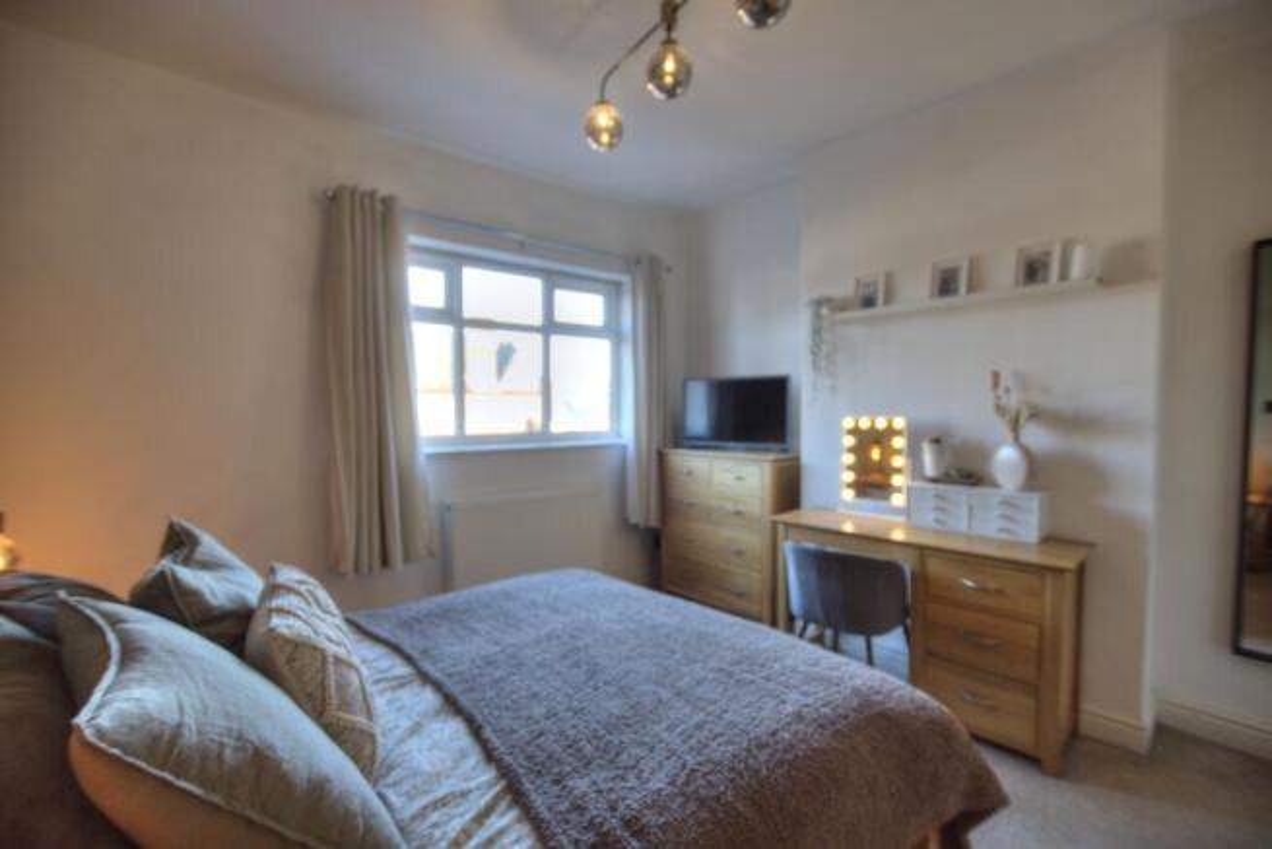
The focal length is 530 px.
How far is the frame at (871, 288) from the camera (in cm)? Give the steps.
Opposite edges: (871, 273), (871, 308)
Real size ≈ 17.3 cm
Size in the image = 308 − 273 = 35 px
Depth = focal length × real size / size in the image = 530 × 17.3 / 35 = 262.0 cm
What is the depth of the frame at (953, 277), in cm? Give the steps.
Opposite edges: (951, 258), (951, 297)
Real size ≈ 17.3 cm
Size in the image = 297 − 258 = 39 px
Depth = focal length × real size / size in the image = 530 × 17.3 / 39 = 235.1 cm
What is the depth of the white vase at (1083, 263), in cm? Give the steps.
Opposite edges: (1081, 241), (1081, 280)
Real size ≈ 15.4 cm
Size in the image = 280 − 241 = 39 px
Depth = focal length × real size / size in the image = 530 × 15.4 / 39 = 209.3 cm
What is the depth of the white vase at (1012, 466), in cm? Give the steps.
Opposite edges: (1011, 440), (1010, 492)
Real size ≈ 21.2 cm
Size in the image = √((1011 − 1010)² + (492 − 440)²) = 52 px
Depth = focal length × real size / size in the image = 530 × 21.2 / 52 = 216.1 cm
